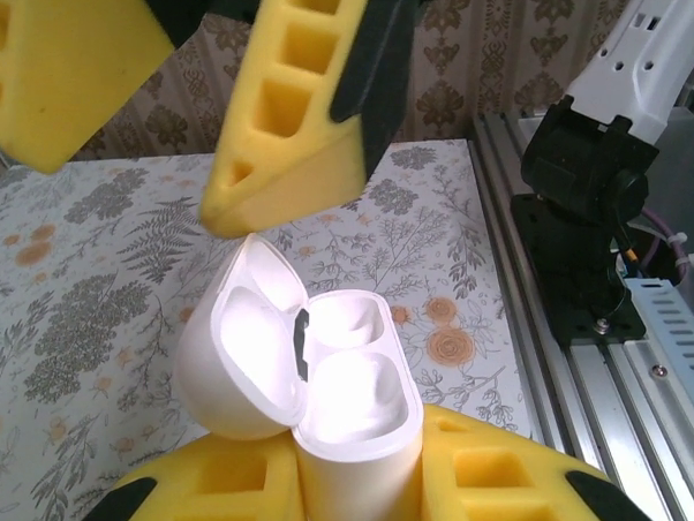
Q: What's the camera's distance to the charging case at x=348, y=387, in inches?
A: 3.0 in
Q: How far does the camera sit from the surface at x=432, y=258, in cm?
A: 45.8 cm
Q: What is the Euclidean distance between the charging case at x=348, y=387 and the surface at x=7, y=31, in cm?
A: 10.7 cm
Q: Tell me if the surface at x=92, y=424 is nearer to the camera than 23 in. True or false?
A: True
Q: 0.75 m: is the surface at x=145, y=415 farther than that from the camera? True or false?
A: False
